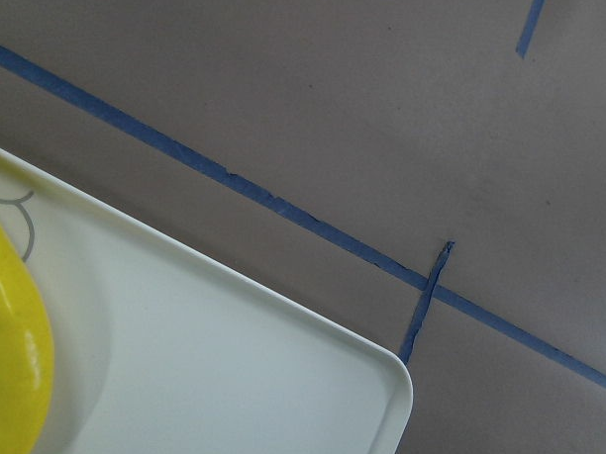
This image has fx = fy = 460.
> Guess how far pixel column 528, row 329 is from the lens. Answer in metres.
0.368m
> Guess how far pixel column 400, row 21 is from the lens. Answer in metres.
0.333m
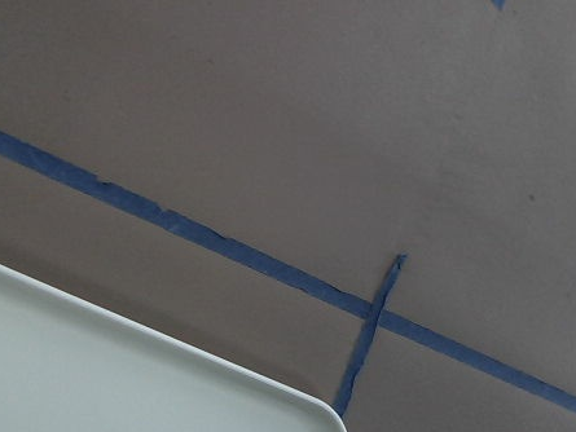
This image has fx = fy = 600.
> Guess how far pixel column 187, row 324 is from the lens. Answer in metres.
0.297m
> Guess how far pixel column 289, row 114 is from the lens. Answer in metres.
0.322m
